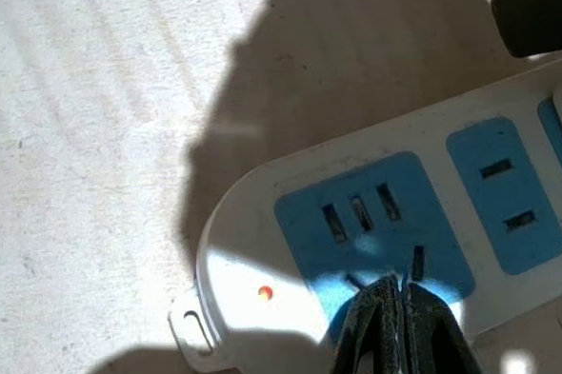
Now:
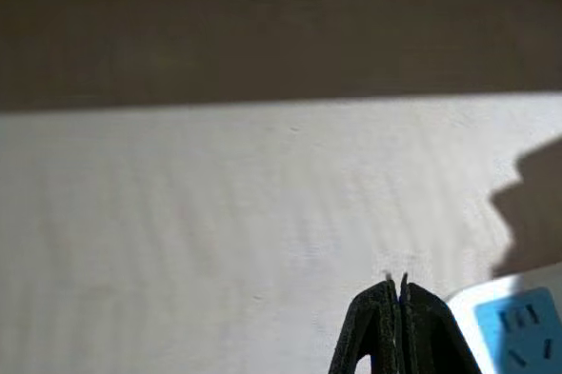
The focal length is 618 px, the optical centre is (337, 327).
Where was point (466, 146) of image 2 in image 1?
out of view
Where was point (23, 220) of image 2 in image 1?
out of view
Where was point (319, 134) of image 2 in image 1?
out of view
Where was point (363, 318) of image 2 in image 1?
on the gripper
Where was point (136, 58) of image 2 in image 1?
out of view
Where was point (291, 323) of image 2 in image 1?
out of view
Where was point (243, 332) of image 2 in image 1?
out of view
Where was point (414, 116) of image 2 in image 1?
out of view
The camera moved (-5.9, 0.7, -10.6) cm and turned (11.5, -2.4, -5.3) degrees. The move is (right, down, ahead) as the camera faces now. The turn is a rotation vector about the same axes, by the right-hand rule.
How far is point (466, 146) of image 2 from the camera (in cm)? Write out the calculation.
Same point in image 1: out of view, so can't triangulate
Depth ≈ 29.7 cm
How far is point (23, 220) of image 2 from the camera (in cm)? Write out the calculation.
Same point in image 1: out of view, so can't triangulate
Depth ≈ 24.1 cm
